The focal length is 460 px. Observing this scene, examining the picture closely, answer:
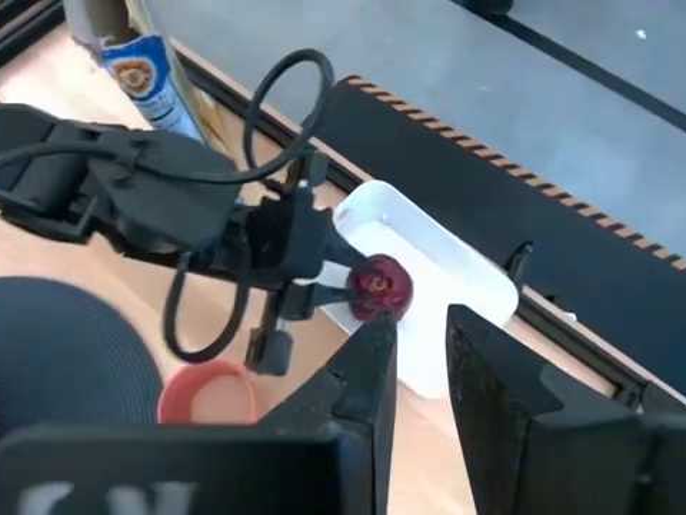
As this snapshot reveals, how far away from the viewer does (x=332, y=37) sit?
170.8 centimetres

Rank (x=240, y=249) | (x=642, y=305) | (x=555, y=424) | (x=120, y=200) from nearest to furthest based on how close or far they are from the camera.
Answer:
(x=555, y=424)
(x=120, y=200)
(x=240, y=249)
(x=642, y=305)

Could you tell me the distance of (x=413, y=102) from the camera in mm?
1591

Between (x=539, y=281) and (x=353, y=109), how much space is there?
816mm

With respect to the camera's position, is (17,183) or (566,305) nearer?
(17,183)

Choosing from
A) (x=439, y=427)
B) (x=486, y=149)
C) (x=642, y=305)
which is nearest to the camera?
(x=439, y=427)

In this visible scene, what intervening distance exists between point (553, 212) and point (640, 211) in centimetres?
29.7

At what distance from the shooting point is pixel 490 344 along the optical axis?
81mm

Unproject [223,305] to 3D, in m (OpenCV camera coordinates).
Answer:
(-0.131, 0.053, 0.520)

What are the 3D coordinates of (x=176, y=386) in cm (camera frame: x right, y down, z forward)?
(-14.0, 10.9, 39.9)

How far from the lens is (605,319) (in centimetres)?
127.9

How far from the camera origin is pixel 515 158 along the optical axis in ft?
4.924

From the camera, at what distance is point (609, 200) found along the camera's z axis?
1434mm

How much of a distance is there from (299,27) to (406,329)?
1.568 metres

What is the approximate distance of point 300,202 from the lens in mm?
322

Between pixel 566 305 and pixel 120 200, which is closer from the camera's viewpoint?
pixel 120 200

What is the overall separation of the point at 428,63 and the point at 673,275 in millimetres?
1069

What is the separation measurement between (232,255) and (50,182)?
0.390 ft

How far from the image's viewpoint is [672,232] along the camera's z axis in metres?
1.389

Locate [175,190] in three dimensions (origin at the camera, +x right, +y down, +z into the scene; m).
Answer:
(-0.099, -0.040, 0.281)

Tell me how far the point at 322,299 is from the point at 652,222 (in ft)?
4.706

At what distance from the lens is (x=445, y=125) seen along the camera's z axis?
1540mm
